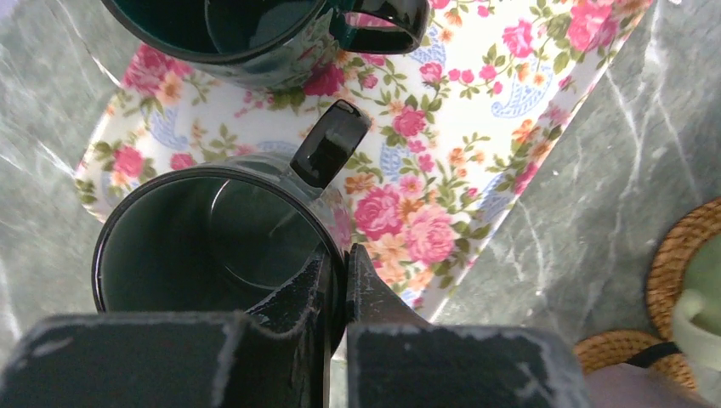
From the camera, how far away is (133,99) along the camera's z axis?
207mm

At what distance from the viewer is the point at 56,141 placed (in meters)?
0.21

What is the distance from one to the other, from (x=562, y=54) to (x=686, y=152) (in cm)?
9.7

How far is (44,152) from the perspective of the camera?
214mm

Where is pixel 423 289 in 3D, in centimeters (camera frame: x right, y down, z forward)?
(3.9, 5.0, 22.2)

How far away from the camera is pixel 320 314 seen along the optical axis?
7.9 centimetres

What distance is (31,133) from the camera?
0.21 metres

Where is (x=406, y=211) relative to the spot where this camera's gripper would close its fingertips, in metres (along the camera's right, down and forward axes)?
(0.034, -0.015, 0.067)

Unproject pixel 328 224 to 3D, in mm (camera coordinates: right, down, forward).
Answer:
(-10, 6, 123)

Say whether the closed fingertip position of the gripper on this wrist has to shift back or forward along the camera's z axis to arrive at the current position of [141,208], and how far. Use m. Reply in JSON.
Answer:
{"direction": "back", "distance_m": 0.024}

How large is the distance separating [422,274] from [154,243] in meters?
0.14

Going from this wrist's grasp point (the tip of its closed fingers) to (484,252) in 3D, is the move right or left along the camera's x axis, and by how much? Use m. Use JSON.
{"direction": "right", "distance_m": 0.082}

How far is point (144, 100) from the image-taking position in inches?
8.15

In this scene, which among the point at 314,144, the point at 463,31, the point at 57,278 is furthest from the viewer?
the point at 57,278

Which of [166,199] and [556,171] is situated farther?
[556,171]

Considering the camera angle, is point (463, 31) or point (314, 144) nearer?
point (314, 144)

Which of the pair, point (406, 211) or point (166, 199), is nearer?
point (166, 199)

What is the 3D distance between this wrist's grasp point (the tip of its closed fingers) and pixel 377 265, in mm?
76

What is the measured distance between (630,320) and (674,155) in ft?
0.34

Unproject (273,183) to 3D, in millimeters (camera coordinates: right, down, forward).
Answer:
(-27, -7, 114)

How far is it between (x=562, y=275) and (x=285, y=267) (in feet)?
0.55

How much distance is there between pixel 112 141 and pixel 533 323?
0.905 ft

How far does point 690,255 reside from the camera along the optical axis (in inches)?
8.53

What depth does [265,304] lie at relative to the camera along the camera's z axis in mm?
85

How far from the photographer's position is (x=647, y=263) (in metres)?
0.22

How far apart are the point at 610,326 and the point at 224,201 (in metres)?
0.24

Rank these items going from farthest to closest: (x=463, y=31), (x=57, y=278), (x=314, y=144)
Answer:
(x=57, y=278) > (x=463, y=31) > (x=314, y=144)
